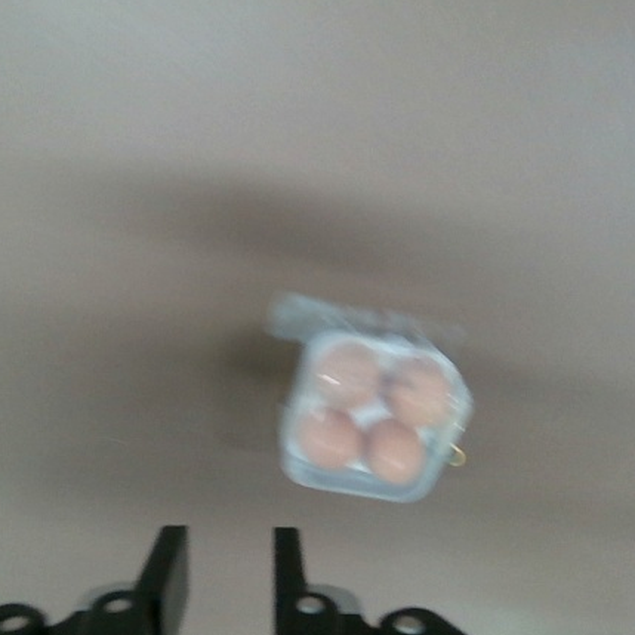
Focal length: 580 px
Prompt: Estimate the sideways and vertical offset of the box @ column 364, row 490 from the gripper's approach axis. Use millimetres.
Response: 78 millimeters right / 59 millimeters down

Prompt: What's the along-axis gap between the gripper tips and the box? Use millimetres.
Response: 226 millimeters

